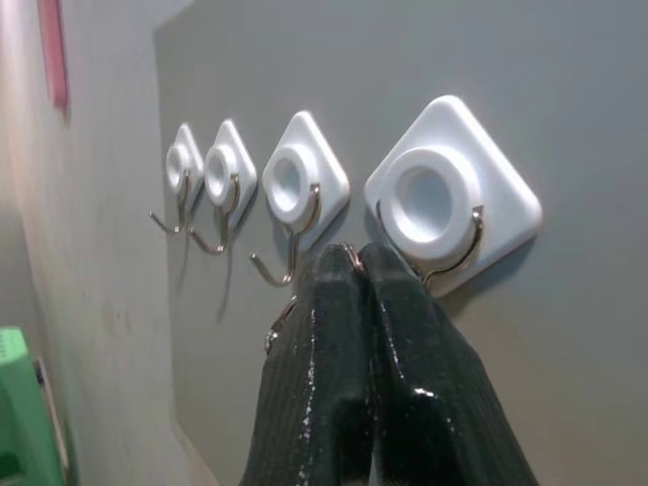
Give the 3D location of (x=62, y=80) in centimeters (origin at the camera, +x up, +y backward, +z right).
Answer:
(21.1, -54.0, -34.7)

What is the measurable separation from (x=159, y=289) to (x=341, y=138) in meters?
0.221

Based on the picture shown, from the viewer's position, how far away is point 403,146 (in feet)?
0.372

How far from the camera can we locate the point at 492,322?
0.330ft

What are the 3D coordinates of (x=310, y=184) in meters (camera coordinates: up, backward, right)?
(0.019, -0.143, -0.005)

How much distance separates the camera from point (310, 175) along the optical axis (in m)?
0.143

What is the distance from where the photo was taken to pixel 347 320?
0.066 meters

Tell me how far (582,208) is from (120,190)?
377 millimetres

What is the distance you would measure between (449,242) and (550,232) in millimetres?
22

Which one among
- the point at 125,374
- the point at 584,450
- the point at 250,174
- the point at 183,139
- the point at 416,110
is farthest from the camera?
the point at 125,374

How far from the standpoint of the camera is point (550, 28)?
0.278 ft

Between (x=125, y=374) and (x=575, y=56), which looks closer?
(x=575, y=56)

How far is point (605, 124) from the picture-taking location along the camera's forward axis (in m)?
0.079

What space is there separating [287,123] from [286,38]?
31 mm

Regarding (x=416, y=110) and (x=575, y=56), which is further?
(x=416, y=110)

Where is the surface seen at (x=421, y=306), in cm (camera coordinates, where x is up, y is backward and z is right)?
(-1.2, -7.5, 1.8)

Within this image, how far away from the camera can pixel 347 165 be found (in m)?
0.137

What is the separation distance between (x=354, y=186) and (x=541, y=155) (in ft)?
0.194

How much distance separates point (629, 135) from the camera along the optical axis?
0.076 metres

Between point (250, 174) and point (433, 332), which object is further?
point (250, 174)

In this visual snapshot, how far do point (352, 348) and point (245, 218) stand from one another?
0.454 feet

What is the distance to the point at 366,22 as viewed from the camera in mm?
124

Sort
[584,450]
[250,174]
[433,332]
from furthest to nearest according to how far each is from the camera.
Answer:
[250,174] > [584,450] > [433,332]
